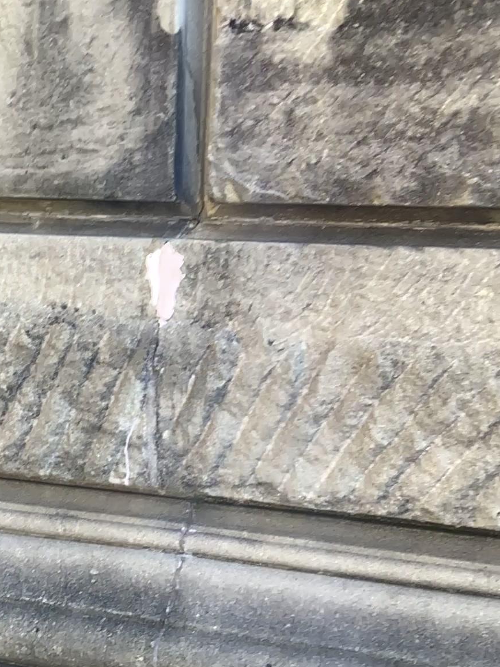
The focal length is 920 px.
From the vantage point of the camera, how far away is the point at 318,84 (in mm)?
1514

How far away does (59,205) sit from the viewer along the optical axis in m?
1.69

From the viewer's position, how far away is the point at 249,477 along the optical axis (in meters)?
1.58

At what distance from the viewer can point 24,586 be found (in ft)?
5.38

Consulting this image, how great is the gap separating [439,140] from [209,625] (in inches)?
34.7

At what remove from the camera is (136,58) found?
1.58 meters

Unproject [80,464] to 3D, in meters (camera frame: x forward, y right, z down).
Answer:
(1.65, -0.31, 0.24)

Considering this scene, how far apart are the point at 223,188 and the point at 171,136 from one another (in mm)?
132

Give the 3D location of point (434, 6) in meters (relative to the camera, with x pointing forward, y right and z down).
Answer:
(1.46, 0.30, -0.52)

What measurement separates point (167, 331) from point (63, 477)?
1.11 feet

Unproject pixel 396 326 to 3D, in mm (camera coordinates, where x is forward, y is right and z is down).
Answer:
(1523, 239, -12)

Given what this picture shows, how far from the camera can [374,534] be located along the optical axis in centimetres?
163

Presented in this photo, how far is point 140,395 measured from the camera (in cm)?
162

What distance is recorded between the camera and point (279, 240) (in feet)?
5.22

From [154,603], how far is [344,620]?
322mm

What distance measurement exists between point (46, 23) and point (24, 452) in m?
0.78

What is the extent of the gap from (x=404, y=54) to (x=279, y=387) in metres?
0.58

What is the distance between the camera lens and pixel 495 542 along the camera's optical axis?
5.19 ft
